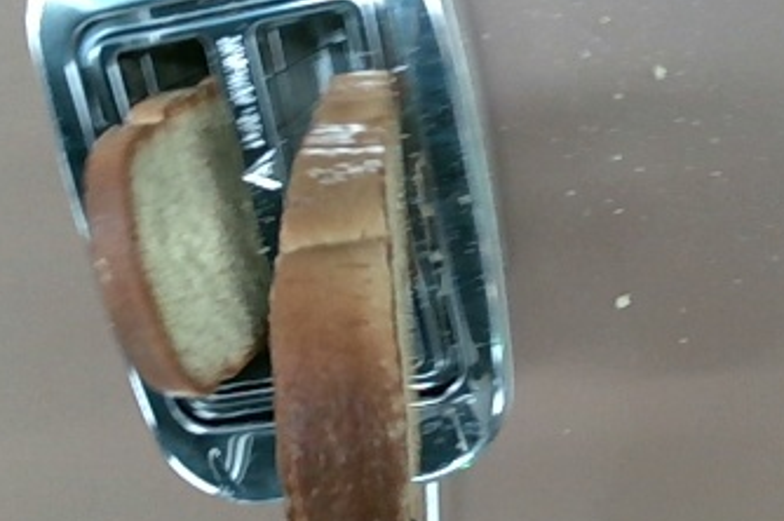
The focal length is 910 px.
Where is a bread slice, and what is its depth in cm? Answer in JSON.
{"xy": [177, 252], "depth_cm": 31.7}
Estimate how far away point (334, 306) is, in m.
0.145
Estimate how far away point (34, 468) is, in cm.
59.4
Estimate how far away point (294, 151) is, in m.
0.336
